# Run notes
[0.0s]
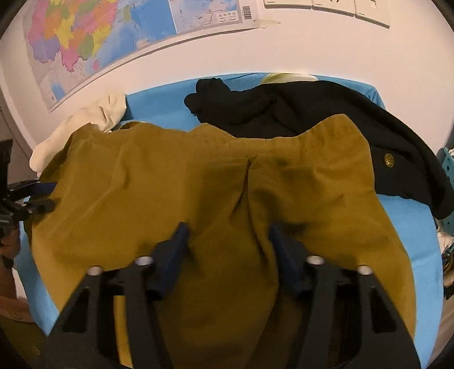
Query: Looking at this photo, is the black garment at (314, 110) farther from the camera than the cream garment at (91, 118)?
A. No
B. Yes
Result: A
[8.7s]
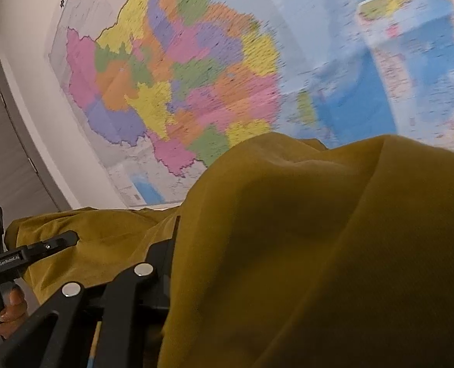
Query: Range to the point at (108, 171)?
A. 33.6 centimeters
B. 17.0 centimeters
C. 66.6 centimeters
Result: C
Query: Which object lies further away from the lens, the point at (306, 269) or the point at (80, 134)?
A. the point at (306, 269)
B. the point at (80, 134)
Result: B
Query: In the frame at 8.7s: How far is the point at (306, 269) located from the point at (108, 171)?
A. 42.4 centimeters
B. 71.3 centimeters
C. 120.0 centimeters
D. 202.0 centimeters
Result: B
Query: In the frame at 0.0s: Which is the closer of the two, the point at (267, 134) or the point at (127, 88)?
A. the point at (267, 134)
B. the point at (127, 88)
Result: A
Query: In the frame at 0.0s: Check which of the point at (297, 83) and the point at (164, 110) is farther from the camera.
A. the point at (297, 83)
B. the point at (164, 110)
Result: B
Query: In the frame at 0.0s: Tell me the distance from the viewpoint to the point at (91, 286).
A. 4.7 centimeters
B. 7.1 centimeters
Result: A
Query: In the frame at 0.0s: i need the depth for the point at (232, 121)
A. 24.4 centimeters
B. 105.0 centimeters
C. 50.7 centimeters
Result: A
